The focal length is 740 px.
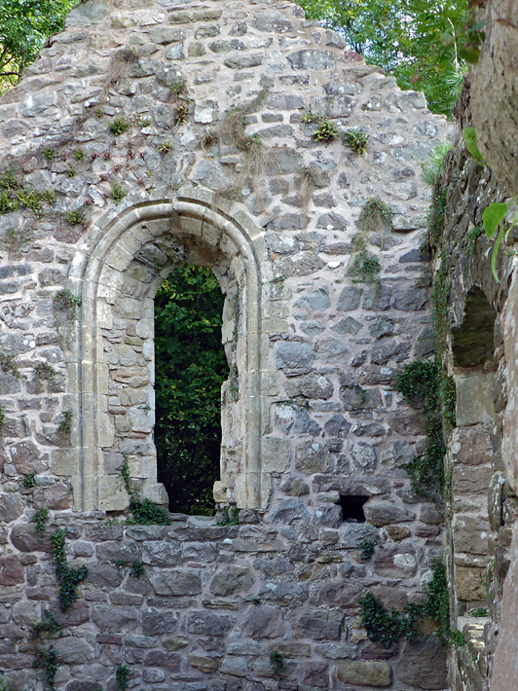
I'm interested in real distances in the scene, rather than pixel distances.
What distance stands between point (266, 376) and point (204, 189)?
1632mm

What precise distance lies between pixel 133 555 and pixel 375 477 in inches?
78.0

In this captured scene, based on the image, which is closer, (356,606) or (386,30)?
(356,606)

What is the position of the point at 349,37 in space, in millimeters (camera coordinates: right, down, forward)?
(1620, -5582, 13921)

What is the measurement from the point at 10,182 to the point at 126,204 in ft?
3.39

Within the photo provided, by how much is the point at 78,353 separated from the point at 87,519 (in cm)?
133

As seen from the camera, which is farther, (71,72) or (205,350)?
(205,350)

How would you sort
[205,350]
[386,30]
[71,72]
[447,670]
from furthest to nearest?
[386,30], [205,350], [71,72], [447,670]

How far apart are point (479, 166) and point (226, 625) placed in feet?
12.6

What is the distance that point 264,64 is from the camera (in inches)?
246

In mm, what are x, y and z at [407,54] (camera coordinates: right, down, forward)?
(2401, -4711, 12495)

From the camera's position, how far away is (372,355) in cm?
580

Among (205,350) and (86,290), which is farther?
(205,350)

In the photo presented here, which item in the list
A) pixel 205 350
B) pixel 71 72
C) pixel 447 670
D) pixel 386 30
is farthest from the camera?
pixel 386 30

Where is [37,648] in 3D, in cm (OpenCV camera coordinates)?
(-176, 241, 564)

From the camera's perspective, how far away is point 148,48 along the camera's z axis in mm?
6382

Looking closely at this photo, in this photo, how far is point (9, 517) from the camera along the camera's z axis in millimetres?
5795

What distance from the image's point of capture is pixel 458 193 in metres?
4.23

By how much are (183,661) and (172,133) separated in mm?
4252

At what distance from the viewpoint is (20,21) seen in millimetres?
9420

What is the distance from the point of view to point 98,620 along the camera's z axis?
5624mm

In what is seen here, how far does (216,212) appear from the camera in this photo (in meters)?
6.09

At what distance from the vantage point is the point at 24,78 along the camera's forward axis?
6.45 meters
